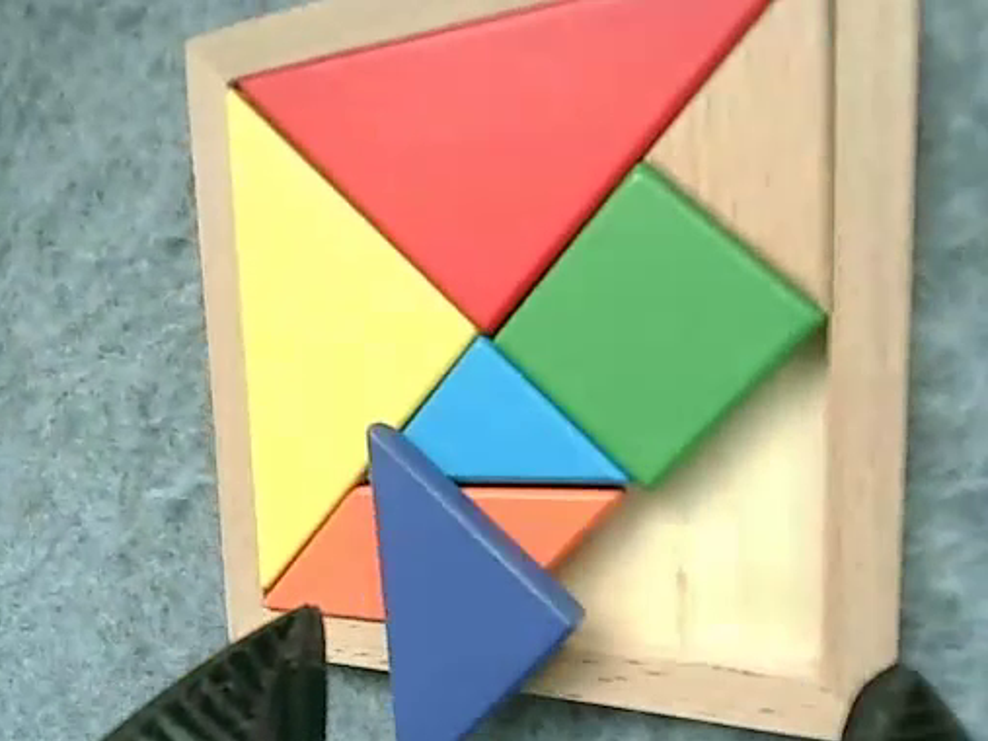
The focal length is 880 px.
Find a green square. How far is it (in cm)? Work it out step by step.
Pixel: (655, 322)
Edge pixels: (574, 422), (736, 237)
Apparent size = sqrt((736 - 574)^2 + (422 - 237)^2) = 246 px
Actual size ≈ 3.5 cm
Depth = focal length * actual size / apparent size = 880 * 3.5 / 246 = 12.5 cm
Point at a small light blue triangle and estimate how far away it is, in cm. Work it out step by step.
Pixel: (505, 431)
Edge pixels: (482, 482), (554, 408)
Apparent size = sqrt((554 - 482)^2 + (482 - 408)^2) = 103 px
Actual size ≈ 1.8 cm
Depth = focal length * actual size / apparent size = 880 * 1.8 / 103 = 15.4 cm
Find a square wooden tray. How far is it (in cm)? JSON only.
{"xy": [872, 390], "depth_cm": 12.2}
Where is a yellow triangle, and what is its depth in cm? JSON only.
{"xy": [316, 359], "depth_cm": 16.2}
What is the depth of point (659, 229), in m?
0.130
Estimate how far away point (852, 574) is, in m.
0.128
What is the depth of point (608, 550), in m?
0.146
